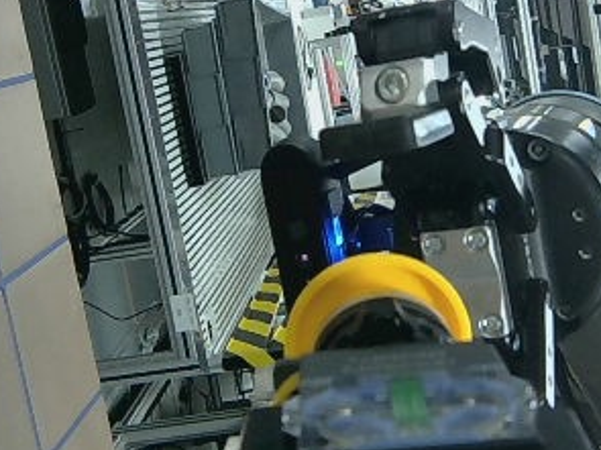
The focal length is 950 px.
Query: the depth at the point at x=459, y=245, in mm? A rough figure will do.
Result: 268
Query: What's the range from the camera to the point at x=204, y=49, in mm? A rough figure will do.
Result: 1922
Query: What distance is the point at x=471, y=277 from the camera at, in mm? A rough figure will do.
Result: 268
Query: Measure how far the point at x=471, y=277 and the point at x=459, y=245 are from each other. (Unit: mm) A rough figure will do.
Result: 10
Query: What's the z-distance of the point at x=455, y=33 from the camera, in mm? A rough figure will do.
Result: 239
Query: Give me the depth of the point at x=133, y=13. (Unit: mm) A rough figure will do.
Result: 1765
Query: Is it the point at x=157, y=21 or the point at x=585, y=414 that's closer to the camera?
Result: point at x=585, y=414
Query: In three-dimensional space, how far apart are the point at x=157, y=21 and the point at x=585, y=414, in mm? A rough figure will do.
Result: 1552
